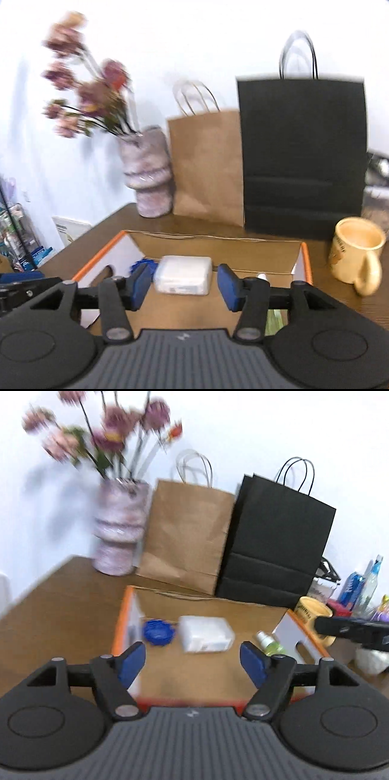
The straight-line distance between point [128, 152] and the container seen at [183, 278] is fourteen inches.
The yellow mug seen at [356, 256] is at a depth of ten inches.
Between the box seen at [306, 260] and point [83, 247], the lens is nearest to the box seen at [306, 260].
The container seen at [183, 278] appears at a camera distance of thirteen inches.
